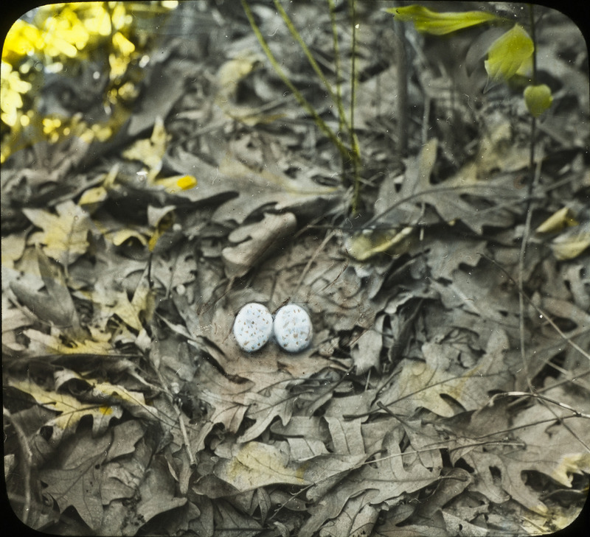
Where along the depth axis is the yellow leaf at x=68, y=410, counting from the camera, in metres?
0.36 metres
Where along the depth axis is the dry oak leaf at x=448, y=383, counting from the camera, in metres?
0.35 metres
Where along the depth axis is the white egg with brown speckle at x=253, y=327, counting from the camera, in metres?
0.35 metres
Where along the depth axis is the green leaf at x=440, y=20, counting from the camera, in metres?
0.35 metres
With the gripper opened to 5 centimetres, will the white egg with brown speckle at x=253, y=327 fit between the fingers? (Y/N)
Y
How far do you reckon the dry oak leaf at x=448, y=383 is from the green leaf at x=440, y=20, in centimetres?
21 centimetres
